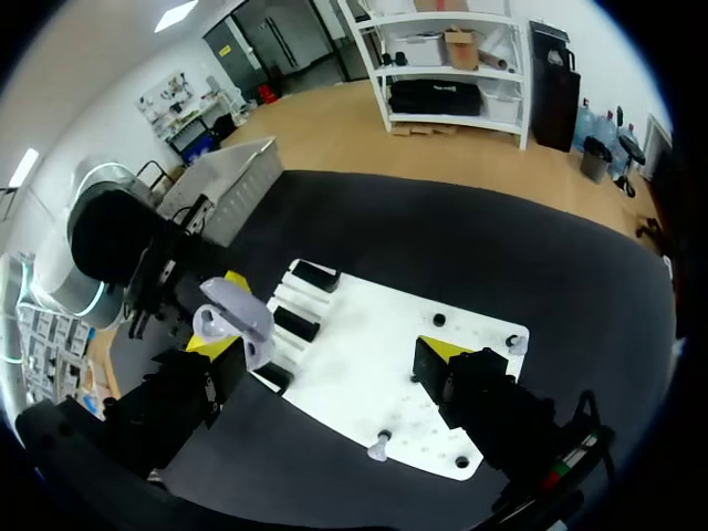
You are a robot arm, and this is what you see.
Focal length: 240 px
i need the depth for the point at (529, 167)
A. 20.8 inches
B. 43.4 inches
B
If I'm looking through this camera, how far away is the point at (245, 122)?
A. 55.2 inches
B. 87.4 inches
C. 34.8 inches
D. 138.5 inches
D
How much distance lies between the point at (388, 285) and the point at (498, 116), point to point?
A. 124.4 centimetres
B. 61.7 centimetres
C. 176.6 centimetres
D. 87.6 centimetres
C
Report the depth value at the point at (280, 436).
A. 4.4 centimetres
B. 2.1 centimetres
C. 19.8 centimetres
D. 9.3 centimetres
C
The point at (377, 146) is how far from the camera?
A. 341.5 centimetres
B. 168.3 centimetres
B
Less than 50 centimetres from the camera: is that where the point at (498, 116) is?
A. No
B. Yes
A
